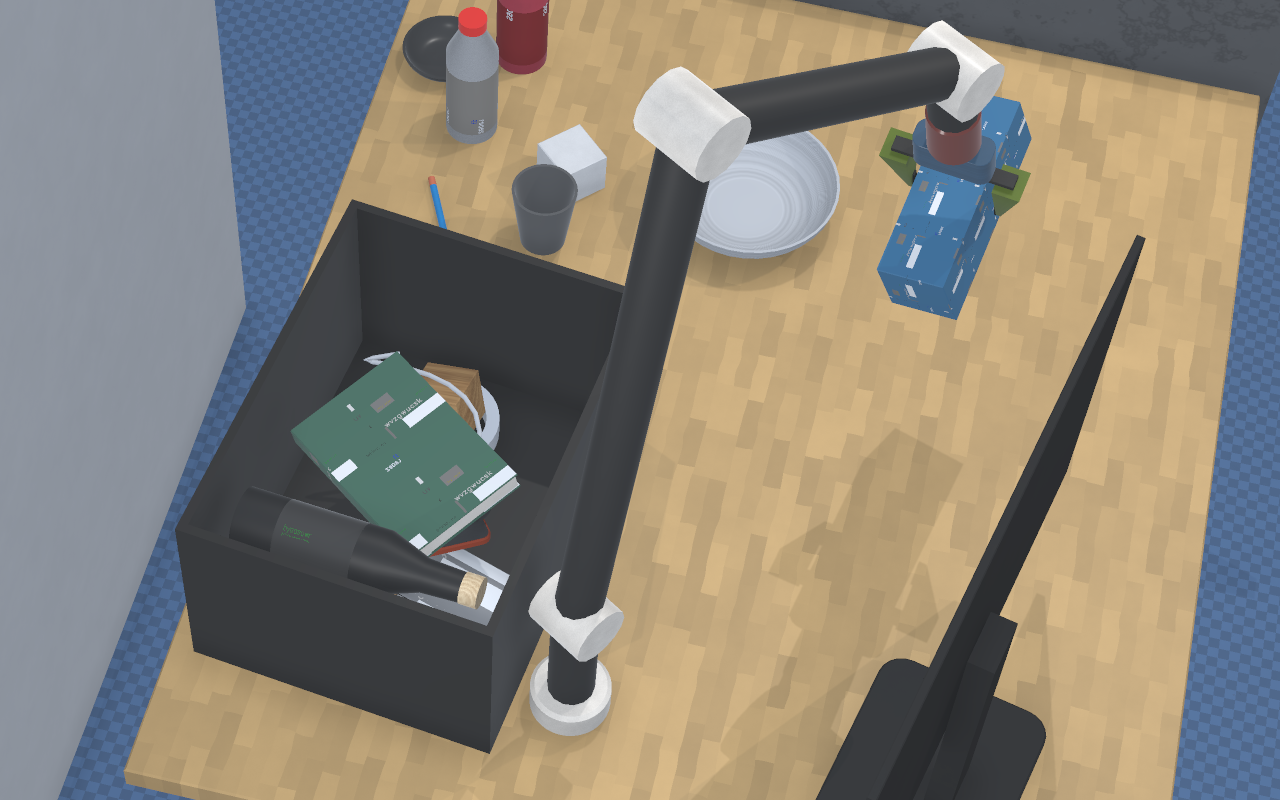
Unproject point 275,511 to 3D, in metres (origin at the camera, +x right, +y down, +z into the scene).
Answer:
(-0.326, 0.100, 2.472)

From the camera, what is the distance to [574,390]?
2.769m

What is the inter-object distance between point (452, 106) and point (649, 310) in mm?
878

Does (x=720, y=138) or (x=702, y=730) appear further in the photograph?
(x=702, y=730)

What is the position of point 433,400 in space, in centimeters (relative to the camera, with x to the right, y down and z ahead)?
(-19.3, 0.0, 258.2)

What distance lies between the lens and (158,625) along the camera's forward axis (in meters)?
3.612

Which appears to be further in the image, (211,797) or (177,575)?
(177,575)

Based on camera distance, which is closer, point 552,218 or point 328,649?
point 328,649

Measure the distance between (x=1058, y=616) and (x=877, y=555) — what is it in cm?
18.5

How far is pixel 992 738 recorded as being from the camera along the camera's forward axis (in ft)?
8.539

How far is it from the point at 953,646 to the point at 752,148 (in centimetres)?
98.4

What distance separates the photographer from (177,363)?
11.779 feet

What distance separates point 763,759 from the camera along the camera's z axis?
2.588 metres

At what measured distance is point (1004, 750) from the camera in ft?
8.517

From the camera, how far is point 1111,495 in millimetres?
2777

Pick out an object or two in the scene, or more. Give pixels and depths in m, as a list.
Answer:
- book (405, 456): 2.554 m
- bottle (348, 548): 2.454 m

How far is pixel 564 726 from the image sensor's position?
257.1 centimetres

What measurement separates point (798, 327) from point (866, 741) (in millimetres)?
487
